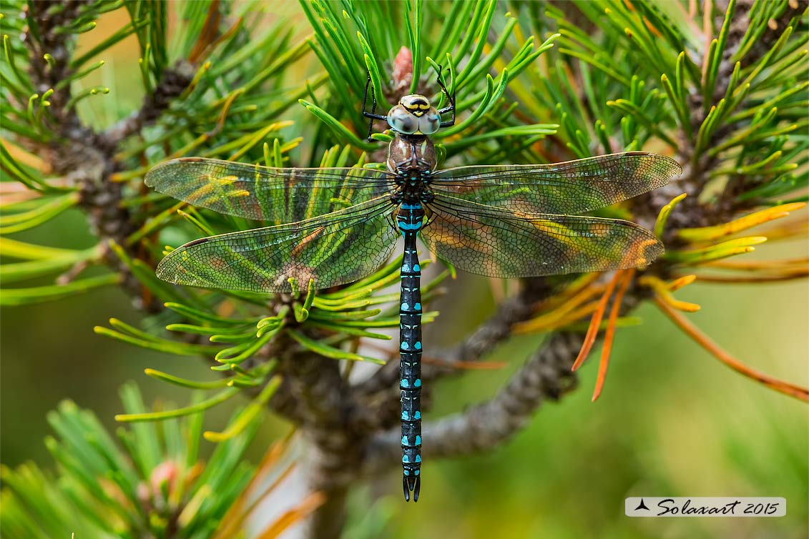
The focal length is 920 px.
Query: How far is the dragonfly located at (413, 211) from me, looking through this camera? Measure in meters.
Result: 0.169 meters.
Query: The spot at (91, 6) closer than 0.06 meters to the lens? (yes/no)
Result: No.
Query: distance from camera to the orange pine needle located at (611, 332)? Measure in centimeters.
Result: 15.7 centimeters.
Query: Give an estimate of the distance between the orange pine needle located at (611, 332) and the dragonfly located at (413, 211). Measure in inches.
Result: 1.6 inches.
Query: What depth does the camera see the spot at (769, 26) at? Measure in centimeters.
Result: 15.1 centimeters.
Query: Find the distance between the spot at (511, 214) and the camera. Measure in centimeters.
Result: 17.2 centimeters.
